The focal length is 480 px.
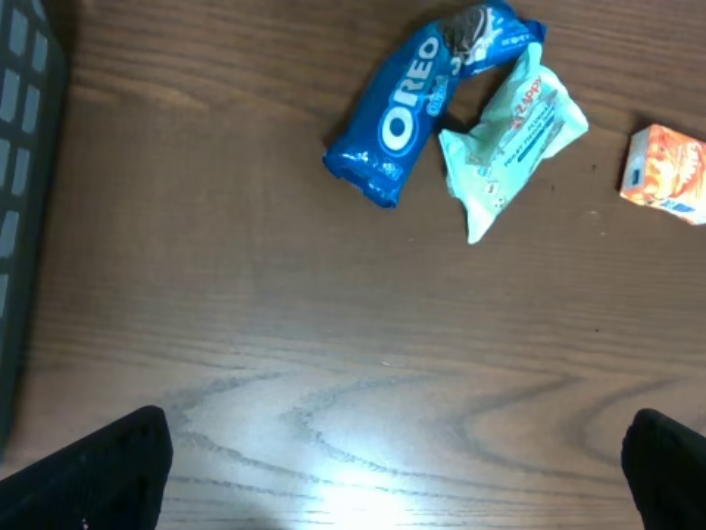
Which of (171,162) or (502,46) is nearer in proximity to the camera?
(502,46)

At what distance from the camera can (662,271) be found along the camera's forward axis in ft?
1.167

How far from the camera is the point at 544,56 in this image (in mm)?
352

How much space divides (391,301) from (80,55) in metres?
0.271

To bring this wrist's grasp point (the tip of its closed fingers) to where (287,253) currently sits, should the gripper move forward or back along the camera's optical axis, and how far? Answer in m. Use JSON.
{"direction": "forward", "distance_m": 0.249}

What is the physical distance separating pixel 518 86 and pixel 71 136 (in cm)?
30.1

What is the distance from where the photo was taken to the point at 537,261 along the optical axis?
352mm

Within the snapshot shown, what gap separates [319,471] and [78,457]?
0.292m

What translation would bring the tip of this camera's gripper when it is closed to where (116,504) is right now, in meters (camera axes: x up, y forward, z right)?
(-0.008, -0.008, -0.049)

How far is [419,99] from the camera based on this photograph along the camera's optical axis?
0.315 m

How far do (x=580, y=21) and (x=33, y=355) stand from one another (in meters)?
0.461

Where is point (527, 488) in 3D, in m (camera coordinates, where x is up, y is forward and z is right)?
(-0.169, 0.350, 0.133)

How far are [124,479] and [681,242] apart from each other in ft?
1.339

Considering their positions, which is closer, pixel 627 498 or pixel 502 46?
pixel 502 46

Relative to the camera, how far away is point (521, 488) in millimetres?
350

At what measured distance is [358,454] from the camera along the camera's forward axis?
0.345 meters

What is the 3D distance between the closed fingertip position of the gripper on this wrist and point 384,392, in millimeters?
259

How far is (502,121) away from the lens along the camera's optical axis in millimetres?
309

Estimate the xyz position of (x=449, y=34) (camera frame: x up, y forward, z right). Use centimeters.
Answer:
(15.3, 31.2, 6.4)

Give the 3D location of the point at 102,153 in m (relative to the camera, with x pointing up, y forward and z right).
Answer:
(0.075, 0.338, -0.169)

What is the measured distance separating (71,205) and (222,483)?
21.6 centimetres

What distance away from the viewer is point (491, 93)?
350mm

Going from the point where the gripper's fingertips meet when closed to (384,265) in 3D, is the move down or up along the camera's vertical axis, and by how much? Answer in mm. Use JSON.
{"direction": "up", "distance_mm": 33}

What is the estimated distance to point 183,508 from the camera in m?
0.339

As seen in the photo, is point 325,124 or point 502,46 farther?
point 325,124
